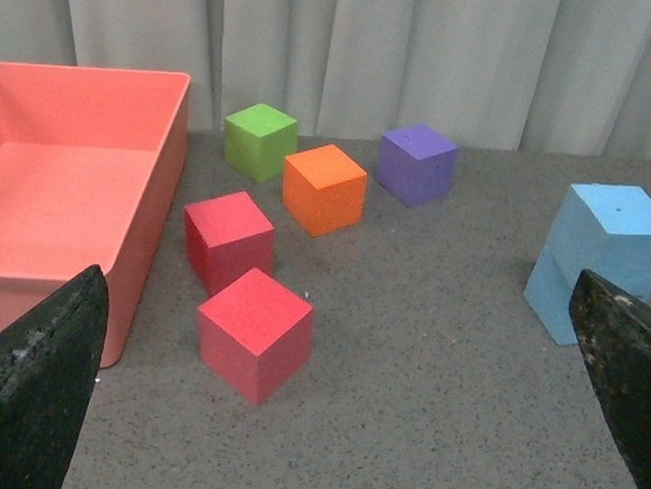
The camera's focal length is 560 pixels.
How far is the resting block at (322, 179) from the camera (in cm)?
56.7
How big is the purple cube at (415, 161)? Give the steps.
Real span ~ 9.3 cm
Edge pixels: (408, 206), (422, 125)
Apparent span = sqrt((422 - 408)**2 + (206 - 125)**2) = 82 px
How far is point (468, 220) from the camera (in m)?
0.593
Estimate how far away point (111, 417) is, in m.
0.378
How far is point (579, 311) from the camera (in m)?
0.098
